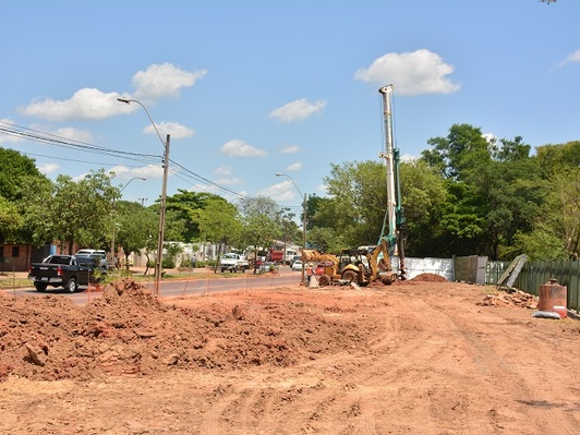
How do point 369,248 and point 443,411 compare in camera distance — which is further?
point 369,248

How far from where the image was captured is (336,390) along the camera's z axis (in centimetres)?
1001

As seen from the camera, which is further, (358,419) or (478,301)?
(478,301)

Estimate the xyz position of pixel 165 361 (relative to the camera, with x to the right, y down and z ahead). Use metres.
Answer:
(-2.31, 2.67, 11.57)

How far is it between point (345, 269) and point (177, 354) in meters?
30.4

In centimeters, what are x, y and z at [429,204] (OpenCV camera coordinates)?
(1455, -137, 6537)

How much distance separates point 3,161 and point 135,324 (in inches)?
1961

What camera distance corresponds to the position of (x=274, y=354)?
41.9 feet

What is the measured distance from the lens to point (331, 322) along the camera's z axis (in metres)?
18.8

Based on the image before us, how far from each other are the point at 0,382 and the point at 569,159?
234ft

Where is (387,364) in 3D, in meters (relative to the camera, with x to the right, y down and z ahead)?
(1.98, 2.99, 12.68)

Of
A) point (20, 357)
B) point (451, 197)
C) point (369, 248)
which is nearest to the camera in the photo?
point (20, 357)

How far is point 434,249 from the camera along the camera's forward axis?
71.0 meters

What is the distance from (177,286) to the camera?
41.3 meters

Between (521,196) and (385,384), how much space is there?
2168 inches

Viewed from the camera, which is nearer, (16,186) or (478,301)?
(478,301)

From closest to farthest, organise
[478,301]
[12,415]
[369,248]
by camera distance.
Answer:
[12,415]
[478,301]
[369,248]

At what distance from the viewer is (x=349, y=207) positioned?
7069cm

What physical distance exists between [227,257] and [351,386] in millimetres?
67129

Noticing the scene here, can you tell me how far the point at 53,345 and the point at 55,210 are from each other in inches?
1238

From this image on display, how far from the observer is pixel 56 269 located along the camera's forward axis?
29.8 m

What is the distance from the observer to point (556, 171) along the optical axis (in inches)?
2473

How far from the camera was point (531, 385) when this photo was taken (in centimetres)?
1066
